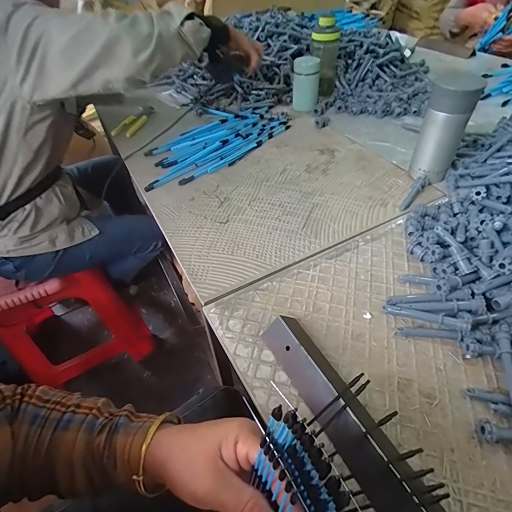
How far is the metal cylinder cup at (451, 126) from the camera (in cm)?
55.4
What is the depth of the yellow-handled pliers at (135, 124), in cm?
84.6
